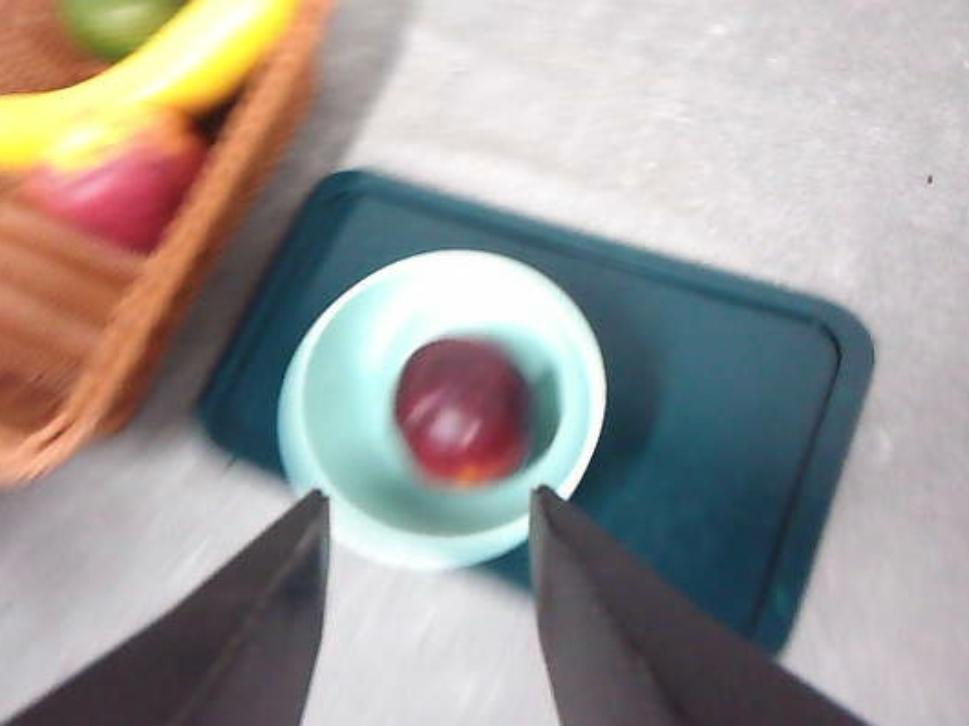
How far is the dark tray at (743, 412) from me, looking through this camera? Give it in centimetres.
33.8

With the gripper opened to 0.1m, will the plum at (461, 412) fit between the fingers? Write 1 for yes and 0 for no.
1

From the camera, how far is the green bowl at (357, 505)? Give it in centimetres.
31.3

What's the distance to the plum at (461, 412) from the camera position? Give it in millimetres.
305

